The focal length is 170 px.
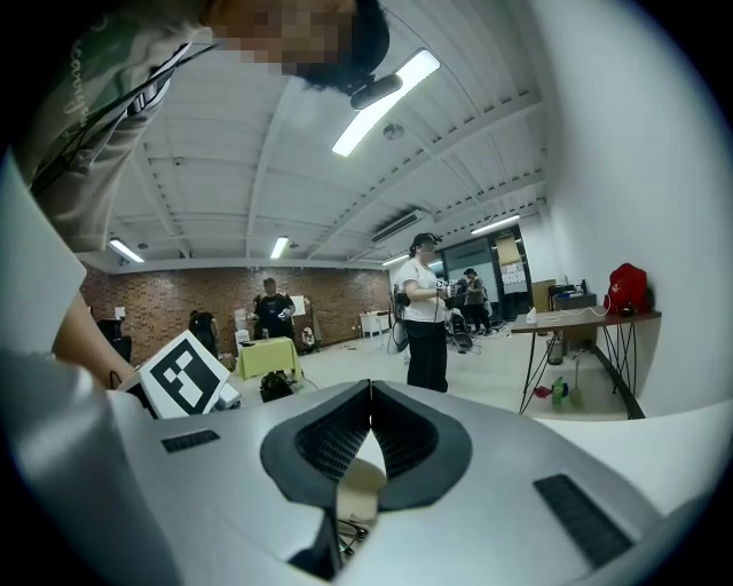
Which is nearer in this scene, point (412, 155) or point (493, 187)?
point (412, 155)

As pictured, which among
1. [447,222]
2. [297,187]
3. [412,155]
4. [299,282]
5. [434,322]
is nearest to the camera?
[434,322]

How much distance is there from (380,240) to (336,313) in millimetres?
2482

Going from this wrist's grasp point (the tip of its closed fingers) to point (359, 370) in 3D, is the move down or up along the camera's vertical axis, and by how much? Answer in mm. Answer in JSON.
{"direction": "down", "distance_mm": 1168}

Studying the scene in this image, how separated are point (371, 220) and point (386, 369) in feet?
9.902

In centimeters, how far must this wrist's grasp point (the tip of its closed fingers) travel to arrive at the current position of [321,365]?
349.3

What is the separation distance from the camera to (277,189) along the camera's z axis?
2170mm

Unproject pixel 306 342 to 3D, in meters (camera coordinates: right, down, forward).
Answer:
(-1.705, 1.199, 4.324)

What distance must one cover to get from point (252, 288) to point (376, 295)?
3690mm

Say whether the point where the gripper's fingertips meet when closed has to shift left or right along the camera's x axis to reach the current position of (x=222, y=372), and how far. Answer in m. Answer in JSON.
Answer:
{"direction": "left", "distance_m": 0.136}

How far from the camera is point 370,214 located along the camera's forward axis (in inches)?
133.04

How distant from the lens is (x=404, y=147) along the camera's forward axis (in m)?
1.776

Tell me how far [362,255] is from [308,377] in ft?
11.815

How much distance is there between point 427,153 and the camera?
169.5cm

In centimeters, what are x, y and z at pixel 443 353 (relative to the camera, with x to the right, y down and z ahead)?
(63.3, 48.6, 140.7)

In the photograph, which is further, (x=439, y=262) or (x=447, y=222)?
(x=439, y=262)

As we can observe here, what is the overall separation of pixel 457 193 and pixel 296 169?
288.4cm

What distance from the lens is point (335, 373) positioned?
8.901 feet

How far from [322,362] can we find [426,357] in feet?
8.750

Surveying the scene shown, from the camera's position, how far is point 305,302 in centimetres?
456.5

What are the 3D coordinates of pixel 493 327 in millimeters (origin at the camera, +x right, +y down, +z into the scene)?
(2959, 743, 3672)

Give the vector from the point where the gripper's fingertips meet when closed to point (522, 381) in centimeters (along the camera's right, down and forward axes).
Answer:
(158.6, 82.7, 124.4)

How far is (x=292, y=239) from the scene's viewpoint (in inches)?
154.27

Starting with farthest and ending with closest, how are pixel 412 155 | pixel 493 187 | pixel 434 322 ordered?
1. pixel 493 187
2. pixel 412 155
3. pixel 434 322

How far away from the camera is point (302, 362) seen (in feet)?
11.510

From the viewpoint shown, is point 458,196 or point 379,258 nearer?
point 458,196

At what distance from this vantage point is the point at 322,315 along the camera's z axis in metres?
4.892
